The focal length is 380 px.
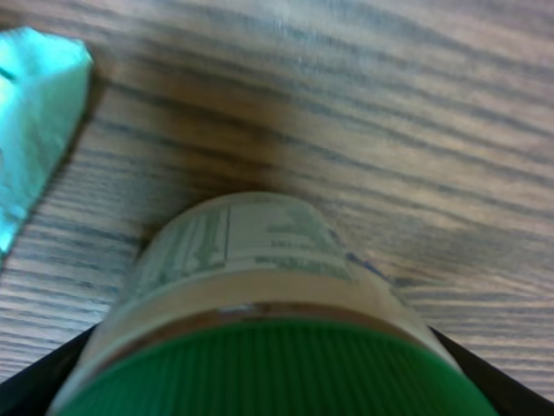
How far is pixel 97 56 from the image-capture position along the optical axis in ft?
0.287

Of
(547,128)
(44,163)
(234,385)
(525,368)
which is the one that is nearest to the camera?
(234,385)

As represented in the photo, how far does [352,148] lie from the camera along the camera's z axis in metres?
0.100

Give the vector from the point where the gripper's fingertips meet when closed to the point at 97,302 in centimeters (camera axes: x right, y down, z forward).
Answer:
(-4.9, -0.8, 1.0)

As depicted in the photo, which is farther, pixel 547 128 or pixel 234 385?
pixel 547 128

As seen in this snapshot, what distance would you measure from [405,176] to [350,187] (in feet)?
0.052

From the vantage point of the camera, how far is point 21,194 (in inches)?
3.19

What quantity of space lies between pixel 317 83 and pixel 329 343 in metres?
0.065

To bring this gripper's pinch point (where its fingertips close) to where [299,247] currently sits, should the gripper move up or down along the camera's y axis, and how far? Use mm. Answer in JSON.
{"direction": "up", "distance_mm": 26}

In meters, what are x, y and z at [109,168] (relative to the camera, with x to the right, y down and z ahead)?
(-0.043, -0.010, 0.095)

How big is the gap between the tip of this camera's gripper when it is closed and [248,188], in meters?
0.040

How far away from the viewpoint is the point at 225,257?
0.236ft

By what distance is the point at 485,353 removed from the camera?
0.408 ft

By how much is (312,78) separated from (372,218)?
0.138 feet

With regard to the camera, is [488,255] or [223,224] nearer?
[223,224]

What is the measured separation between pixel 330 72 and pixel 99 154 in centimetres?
6.2

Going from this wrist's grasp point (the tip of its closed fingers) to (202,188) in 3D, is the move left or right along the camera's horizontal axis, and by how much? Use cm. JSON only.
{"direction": "left", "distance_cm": 1.7}

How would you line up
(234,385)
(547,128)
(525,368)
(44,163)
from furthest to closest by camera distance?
(525,368) > (547,128) > (44,163) > (234,385)

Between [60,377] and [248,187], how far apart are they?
0.193 ft

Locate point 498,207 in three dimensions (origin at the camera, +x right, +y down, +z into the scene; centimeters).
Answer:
(6.4, 0.0, 11.0)

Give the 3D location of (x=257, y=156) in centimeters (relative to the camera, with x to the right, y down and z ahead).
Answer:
(-0.5, -1.3, 9.8)

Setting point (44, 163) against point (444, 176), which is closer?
point (44, 163)

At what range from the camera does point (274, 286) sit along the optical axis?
6.3 centimetres

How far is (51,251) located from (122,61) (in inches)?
2.13

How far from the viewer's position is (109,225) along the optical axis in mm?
99

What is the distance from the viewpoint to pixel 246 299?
60 mm

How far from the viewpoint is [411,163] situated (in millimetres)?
103
